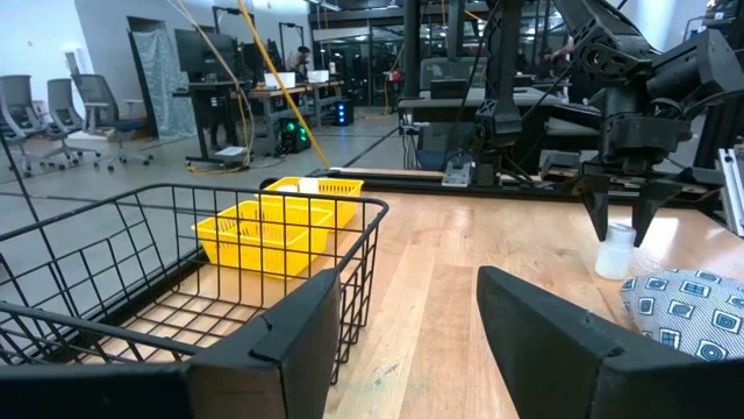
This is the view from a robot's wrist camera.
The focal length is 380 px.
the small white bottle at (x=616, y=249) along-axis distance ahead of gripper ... 30.3 cm
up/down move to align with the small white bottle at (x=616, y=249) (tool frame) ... 13.5 cm down
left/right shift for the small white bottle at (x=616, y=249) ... 27.3 cm right
